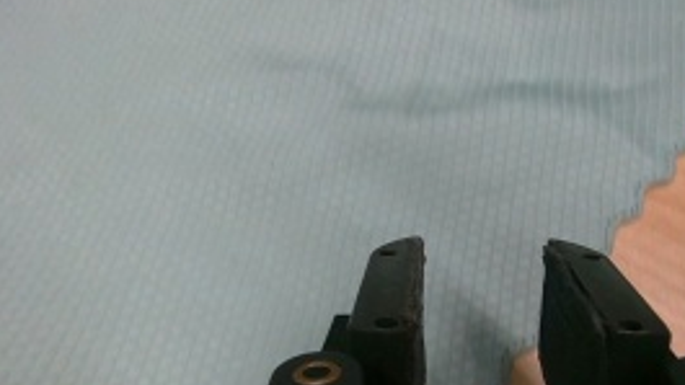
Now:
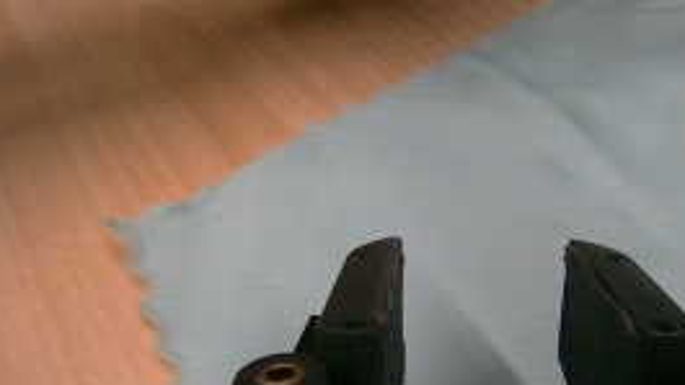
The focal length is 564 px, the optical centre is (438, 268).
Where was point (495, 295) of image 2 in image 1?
[78, 14]
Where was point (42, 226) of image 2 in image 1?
out of view
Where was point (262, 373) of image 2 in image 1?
on the gripper
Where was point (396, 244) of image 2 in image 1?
on the gripper
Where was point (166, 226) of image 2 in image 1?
out of view
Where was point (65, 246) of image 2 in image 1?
out of view
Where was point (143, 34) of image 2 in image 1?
out of view
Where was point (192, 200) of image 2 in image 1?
out of view
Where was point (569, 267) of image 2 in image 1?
on the gripper
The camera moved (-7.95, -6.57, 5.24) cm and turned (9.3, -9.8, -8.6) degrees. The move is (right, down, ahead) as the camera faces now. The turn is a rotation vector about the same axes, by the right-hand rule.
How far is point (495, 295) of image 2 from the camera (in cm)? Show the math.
In image 1: (78, 14)
Lens distortion: small
With the camera's turn undone = (78, 14) rotated by (-9.3, 9.8, 8.6) degrees = (246, 96)
Parallax in x = 246 − 495 = -249 px
Pixels from centre = 246 − 438 = -192 px
Depth = (focal length × move right − pixels from centre × move ahead) ÷ parallax = (564 × (-7.95) − (-192) × 5.24) ÷ (-249) = (-4483.8 − (-1006.08)) ÷ (-249) = -3477.72 ÷ (-249) = 14.0 cm
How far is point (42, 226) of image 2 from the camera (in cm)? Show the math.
In image 1: out of view, so can't triangulate
Estimated depth ≈ 16.5 cm
